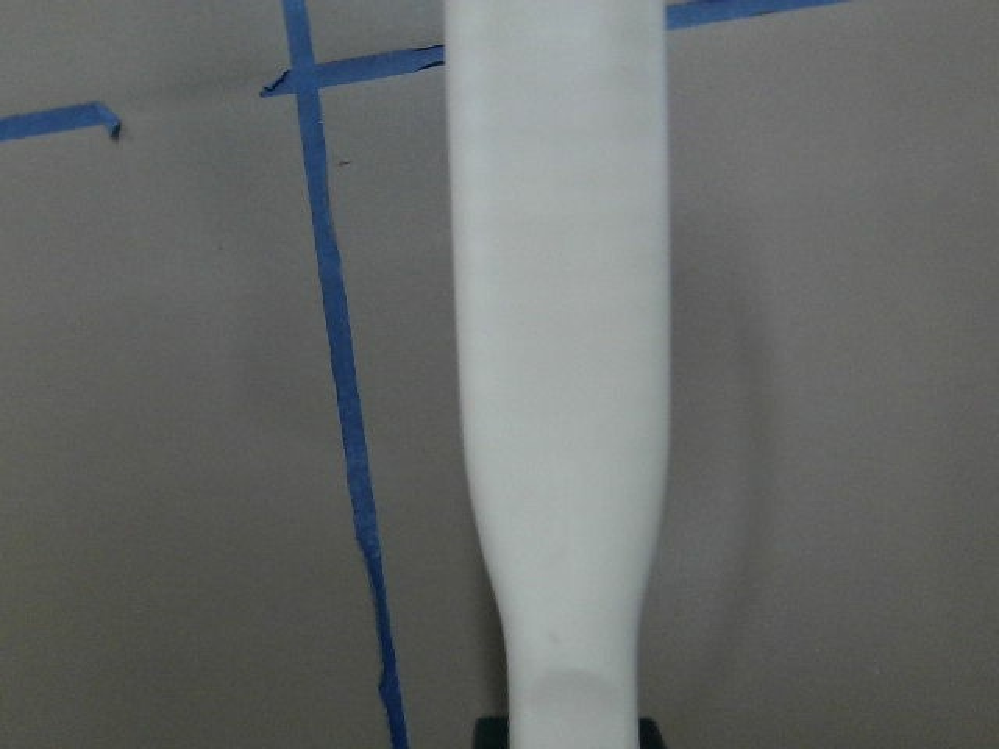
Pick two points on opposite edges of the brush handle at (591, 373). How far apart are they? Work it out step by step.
Actual size ≈ 3.5 cm
Edges: (460, 376), (668, 372)
Size in pixels = √((668 - 460)² + (376 - 372)²) = 208 px
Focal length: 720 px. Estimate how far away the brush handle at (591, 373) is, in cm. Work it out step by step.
Distance = focal length × actual size / size in pixels = 720 × 3.5 / 208 = 12.1 cm
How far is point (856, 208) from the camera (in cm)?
29.6
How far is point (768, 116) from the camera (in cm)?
29.7
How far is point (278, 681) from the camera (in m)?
0.310
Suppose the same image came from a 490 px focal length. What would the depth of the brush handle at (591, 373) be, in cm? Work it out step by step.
Distance = focal length × actual size / size in pixels = 490 × 3.5 / 208 = 8.2 cm
